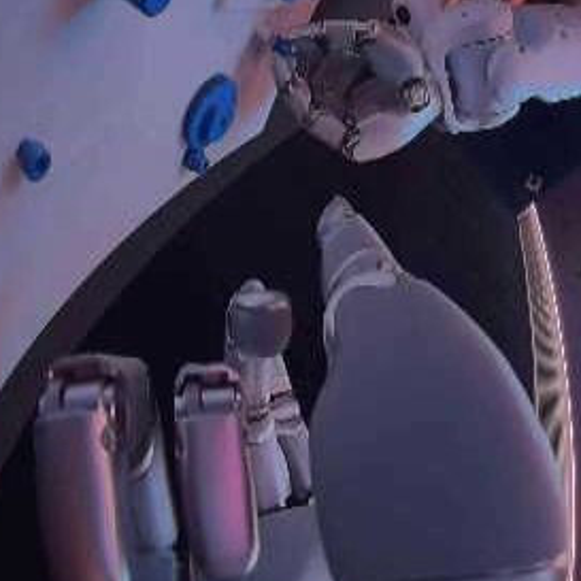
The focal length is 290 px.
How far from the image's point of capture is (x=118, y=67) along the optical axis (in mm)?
137

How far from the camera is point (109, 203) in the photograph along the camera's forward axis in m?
0.205

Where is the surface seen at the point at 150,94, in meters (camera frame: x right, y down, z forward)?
(-0.101, -0.111, 0.177)

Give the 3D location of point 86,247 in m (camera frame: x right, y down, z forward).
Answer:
(-0.167, -0.031, 0.205)

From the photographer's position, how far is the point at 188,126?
23.6 centimetres

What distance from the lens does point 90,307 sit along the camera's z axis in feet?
0.874

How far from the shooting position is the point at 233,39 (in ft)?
0.695

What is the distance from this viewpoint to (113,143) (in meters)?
0.174

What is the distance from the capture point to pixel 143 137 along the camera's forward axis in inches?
7.85

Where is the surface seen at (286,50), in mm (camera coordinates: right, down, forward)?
(-9, -174, 230)

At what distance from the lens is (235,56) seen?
23.3cm

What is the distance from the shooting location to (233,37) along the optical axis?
20.9cm

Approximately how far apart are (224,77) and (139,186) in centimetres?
10.6
